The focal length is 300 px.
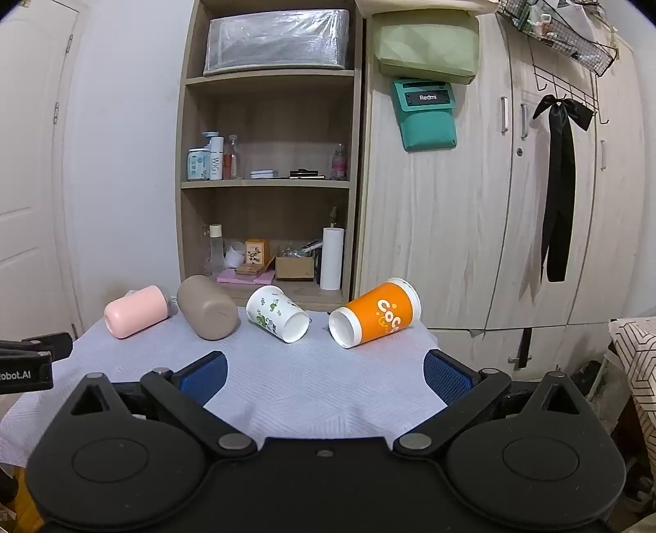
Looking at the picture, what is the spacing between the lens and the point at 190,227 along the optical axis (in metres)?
0.83

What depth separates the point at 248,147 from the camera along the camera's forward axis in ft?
3.17

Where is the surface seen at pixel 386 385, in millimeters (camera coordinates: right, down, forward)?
(80, 127, 365)

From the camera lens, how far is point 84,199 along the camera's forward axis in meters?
1.07

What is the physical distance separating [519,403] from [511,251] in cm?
79.1

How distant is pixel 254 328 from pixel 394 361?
0.744 ft

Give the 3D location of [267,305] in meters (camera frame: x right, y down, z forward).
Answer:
(-0.083, 0.032, 0.450)

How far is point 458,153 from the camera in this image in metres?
0.64

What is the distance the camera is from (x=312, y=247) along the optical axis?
0.99 metres

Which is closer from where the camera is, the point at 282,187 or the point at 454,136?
the point at 454,136

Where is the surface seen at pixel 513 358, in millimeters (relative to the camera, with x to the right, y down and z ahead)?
(616, 239, 832)

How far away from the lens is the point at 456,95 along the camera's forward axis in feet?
1.93

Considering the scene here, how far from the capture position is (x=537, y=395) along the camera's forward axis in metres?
0.07

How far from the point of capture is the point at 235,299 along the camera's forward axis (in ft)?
2.69

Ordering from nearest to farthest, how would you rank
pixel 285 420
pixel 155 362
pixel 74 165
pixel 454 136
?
pixel 285 420 < pixel 155 362 < pixel 454 136 < pixel 74 165

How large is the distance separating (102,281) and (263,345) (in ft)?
4.10

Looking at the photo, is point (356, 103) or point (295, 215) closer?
point (356, 103)

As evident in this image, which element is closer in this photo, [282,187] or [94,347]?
[94,347]

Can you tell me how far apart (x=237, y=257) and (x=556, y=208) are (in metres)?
0.96

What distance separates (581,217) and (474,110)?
0.48 m

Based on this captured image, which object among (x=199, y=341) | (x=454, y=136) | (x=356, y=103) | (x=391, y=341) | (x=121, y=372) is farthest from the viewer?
(x=356, y=103)

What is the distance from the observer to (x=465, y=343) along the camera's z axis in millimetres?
803

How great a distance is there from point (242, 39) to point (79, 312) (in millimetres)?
1455
